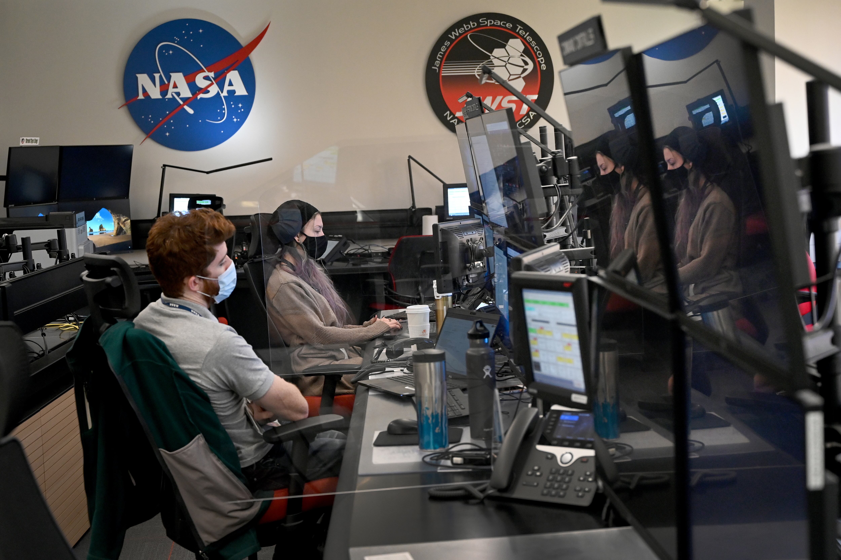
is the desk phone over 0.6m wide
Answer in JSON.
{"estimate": false}

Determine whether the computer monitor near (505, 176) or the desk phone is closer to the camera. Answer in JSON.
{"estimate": "desk phone"}

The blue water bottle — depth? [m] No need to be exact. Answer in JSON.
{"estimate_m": 2.2}

